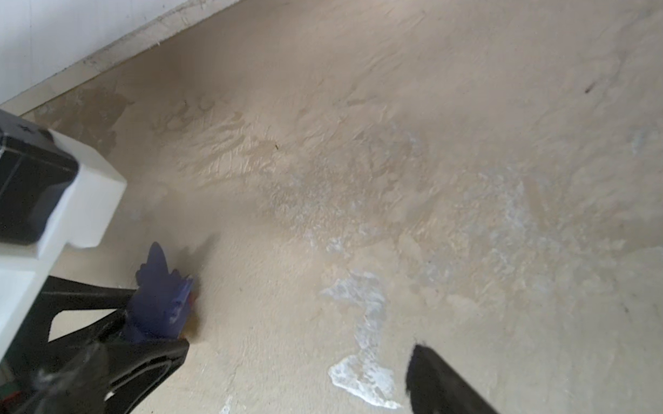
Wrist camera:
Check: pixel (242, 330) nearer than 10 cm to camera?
Nope
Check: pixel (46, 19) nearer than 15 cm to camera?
Nope
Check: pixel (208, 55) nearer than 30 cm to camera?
Yep
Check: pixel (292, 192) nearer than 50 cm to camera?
Yep
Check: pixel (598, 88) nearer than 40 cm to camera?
Yep
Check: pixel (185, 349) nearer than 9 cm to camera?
Nope
